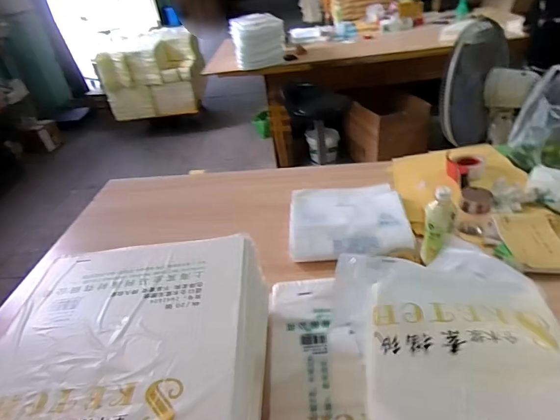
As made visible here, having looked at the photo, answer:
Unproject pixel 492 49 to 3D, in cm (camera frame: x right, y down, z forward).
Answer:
(74.1, -56.0, 133.3)

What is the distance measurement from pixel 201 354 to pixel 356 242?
20.81 inches

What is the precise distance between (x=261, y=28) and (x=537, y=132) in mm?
1792

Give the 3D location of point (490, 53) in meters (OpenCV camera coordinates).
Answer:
(0.738, -0.547, 1.339)

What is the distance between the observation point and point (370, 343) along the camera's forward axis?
0.552m

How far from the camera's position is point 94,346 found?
0.574 metres

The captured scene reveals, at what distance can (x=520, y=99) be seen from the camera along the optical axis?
48.89 inches

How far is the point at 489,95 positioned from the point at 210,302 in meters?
1.182

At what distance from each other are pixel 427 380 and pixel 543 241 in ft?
1.939

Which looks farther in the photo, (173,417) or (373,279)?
(373,279)

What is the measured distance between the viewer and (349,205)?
3.438 ft

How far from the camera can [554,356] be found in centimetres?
49.6

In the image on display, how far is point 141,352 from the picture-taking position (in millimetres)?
552

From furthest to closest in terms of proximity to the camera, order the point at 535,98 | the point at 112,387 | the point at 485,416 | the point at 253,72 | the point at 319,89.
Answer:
the point at 253,72, the point at 319,89, the point at 535,98, the point at 112,387, the point at 485,416

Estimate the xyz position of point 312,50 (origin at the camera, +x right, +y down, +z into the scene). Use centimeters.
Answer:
(22.6, -112.1, 269.2)

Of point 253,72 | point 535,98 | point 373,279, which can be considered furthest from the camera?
point 253,72

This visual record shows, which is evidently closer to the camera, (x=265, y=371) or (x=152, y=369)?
(x=152, y=369)

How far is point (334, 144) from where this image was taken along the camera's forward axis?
2.922 m

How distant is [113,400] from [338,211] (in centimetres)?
68.7

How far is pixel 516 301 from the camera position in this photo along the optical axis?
567mm

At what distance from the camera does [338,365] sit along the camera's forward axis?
2.339 ft

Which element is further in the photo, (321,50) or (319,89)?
(321,50)

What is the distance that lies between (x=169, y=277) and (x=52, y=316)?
199mm
